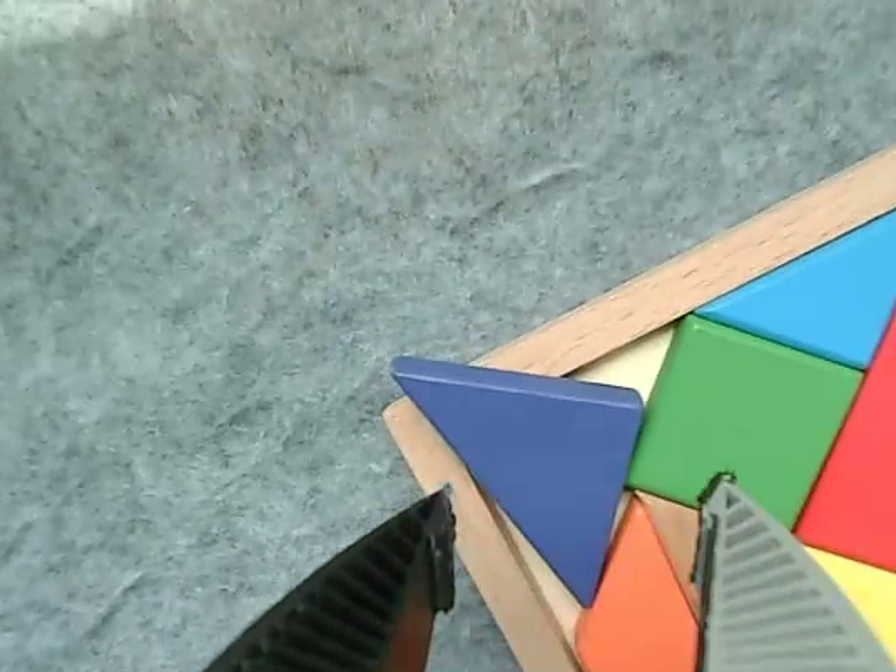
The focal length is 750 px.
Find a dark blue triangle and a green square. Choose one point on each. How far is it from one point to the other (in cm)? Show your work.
Dark blue triangle: pixel (547, 442), depth ≈ 13.9 cm
Green square: pixel (754, 408), depth ≈ 14.5 cm
Gap across the image ≈ 4.0 cm
Depth gap = 14.5 - 13.9 = 0.6 cm
Total distance = sqrt(gap across the image^2 + depth gap^2) = sqrt(4.0^2 + 0.6^2) = 4.0 cm
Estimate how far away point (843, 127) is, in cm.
14.1
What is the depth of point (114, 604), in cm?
17.2
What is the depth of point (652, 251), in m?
0.15
